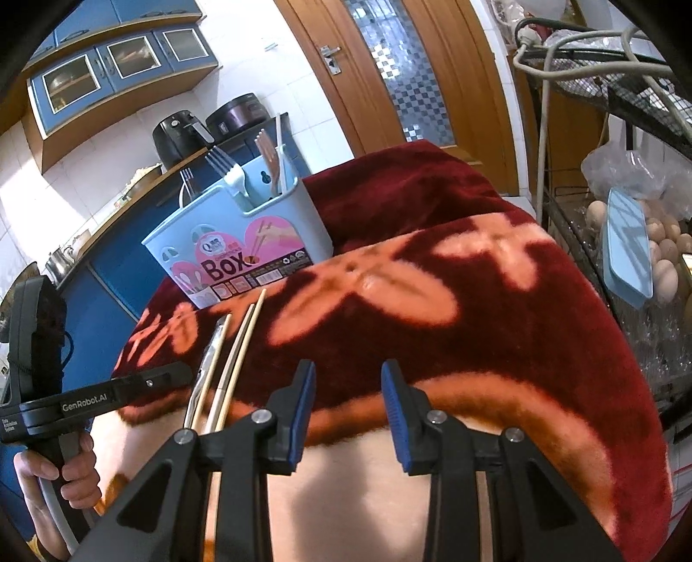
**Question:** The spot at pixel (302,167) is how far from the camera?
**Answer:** 53.9 in from the camera.

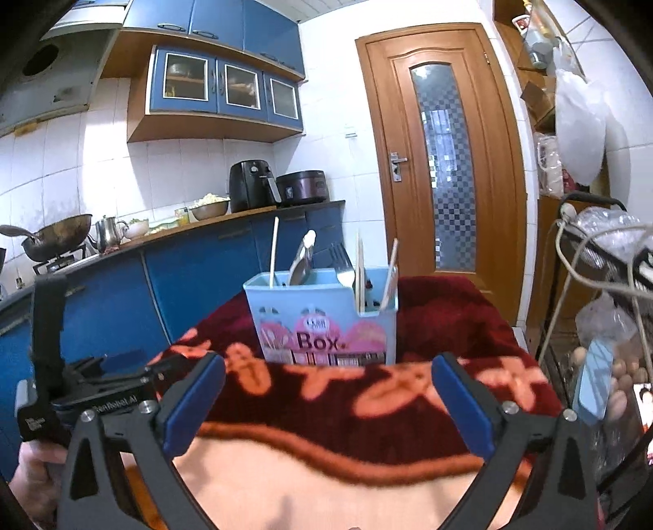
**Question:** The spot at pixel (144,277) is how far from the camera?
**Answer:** 23.3 in from the camera.

